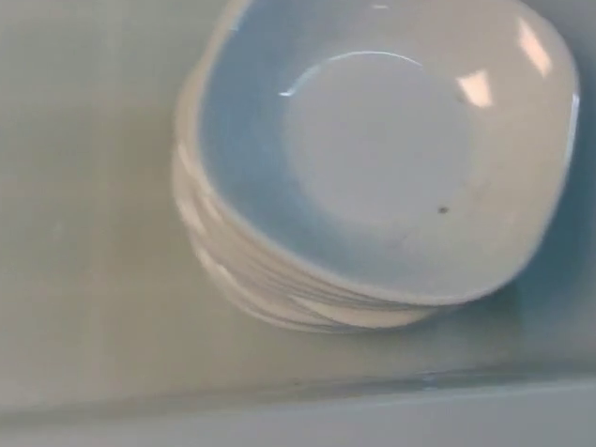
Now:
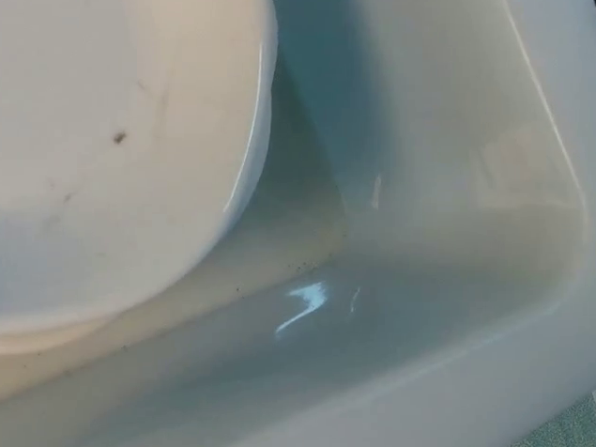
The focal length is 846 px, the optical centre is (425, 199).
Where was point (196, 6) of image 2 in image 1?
[518, 144]
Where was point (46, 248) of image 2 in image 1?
[388, 260]
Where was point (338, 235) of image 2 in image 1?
[515, 351]
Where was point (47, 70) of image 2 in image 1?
[412, 156]
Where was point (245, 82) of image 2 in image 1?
[540, 197]
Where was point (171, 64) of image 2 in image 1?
[489, 175]
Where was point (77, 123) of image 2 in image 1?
[420, 193]
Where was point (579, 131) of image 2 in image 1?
out of view
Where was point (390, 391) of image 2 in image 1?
out of view
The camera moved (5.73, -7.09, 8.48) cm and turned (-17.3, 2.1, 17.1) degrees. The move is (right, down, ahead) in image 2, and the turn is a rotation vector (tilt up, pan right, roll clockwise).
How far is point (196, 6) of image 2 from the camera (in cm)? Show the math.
Match in image 1: (518, 144)
Lens distortion: small
With the camera's turn undone = (518, 144) rotated by (17.3, -2.1, -17.1) degrees = (431, -144)
Disparity in x = 431 − 196 = 235 px
Pixels from centre = 431 − 425 = 6 px
Depth = (focal length × move right − pixels from centre × move ahead) / disparity = (846 × 5.73 − 6 × 8.48) / 235 = (4847.58 − 50.88) / 235 = 4796.7 / 235 = 20.4 cm
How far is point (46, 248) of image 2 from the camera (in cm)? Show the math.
Match in image 1: (388, 260)
Lens distortion: small
With the camera's turn undone = (388, 260) rotated by (17.3, -2.1, -17.1) degrees = (337, 18)
Disparity in x = 337 − 46 = 291 px
Pixels from centre = 337 − 425 = -88 px
Depth = (focal length × move right − pixels from centre × move ahead) / disparity = (846 × 5.73 − (-88) × 8.48) / 291 = (4847.58 − (-746.24)) / 291 = 5593.82 / 291 = 19.2 cm
